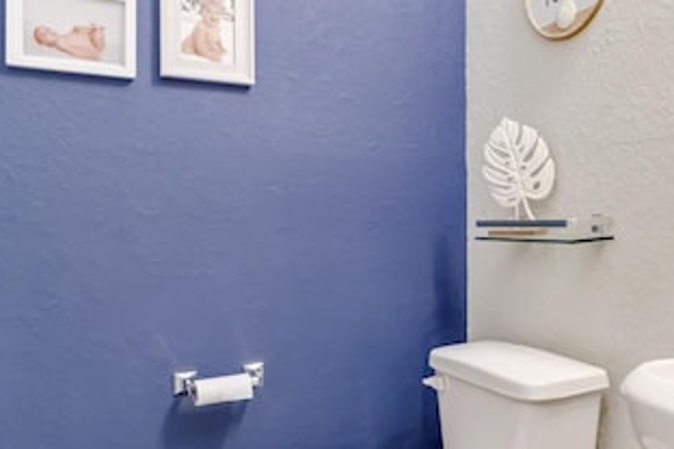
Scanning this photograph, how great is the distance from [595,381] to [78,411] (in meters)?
1.05

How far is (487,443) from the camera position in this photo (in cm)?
119

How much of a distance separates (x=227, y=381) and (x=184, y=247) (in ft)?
1.01

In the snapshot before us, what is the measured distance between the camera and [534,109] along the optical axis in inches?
53.5

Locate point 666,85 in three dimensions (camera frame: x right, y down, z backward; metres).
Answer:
(0.62, -0.26, -1.03)

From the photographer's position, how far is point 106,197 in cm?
133

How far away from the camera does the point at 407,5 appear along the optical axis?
156cm

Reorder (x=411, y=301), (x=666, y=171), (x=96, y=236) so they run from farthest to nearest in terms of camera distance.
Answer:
(x=411, y=301) > (x=96, y=236) > (x=666, y=171)

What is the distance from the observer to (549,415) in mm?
1088

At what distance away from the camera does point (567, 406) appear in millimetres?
1095

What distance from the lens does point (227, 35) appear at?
55.0 inches

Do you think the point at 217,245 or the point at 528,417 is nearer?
the point at 528,417

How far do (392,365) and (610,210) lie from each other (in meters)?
0.70

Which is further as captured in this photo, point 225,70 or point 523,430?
point 225,70

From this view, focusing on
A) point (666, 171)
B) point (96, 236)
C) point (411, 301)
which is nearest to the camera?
point (666, 171)

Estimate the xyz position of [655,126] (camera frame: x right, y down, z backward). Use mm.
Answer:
(606, -187, -1048)

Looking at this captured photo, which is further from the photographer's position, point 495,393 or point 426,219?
point 426,219

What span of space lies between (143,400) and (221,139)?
59cm

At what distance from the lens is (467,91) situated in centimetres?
162

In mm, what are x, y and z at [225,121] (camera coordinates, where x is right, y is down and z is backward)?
(-238, -230, -1410)

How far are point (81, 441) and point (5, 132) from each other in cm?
63

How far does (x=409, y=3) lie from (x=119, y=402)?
1.17 m

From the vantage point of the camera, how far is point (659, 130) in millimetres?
1041
